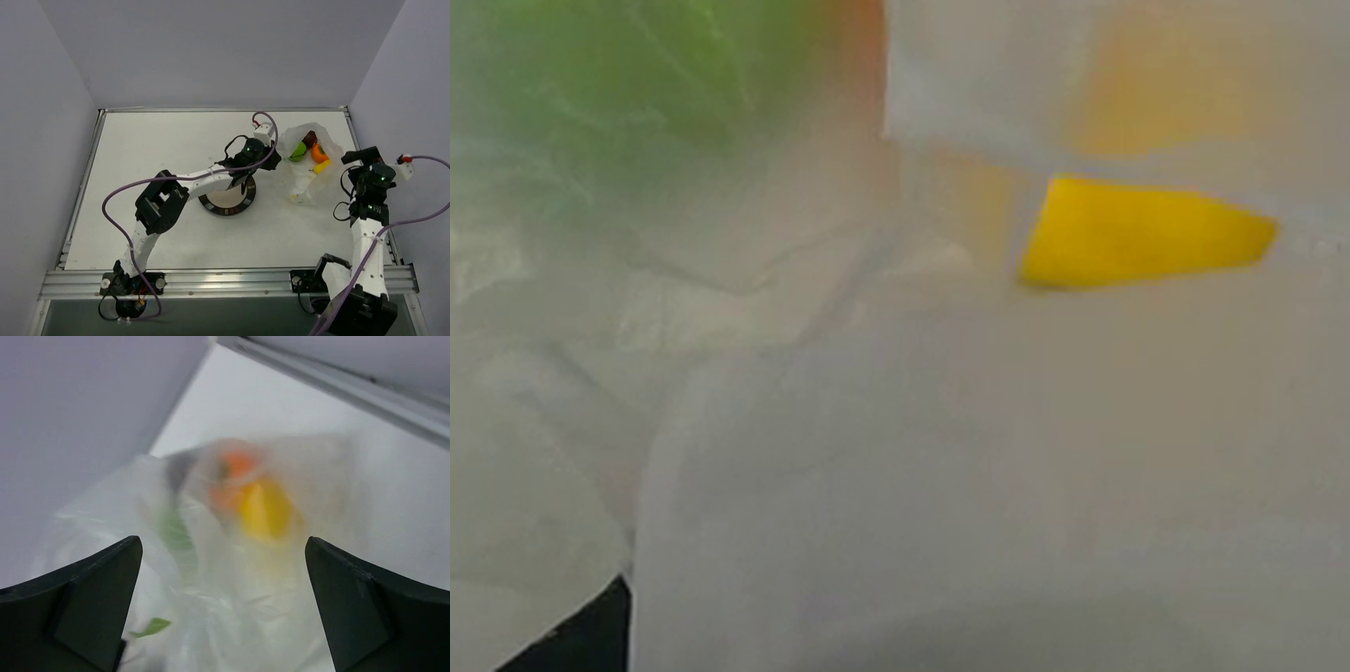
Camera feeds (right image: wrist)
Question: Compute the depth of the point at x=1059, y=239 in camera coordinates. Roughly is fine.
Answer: It's roughly 0.29 m from the lens.

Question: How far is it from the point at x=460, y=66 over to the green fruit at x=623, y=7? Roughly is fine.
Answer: Looks like 0.04 m.

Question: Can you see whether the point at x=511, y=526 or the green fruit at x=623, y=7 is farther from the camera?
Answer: The green fruit at x=623, y=7 is deeper.

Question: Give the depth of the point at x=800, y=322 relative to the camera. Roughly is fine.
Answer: Approximately 0.27 m.

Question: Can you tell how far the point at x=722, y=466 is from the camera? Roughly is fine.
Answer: Estimated at 0.24 m.

